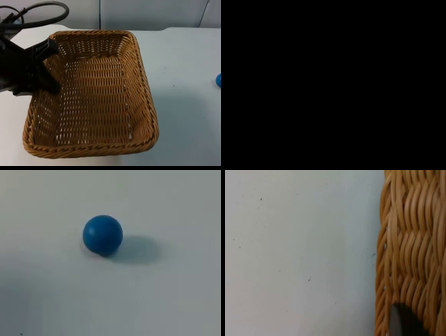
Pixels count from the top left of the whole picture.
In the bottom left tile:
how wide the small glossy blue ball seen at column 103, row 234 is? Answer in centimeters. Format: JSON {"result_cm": 4.5}
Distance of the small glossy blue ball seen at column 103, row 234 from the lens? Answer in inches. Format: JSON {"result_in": 20.0}
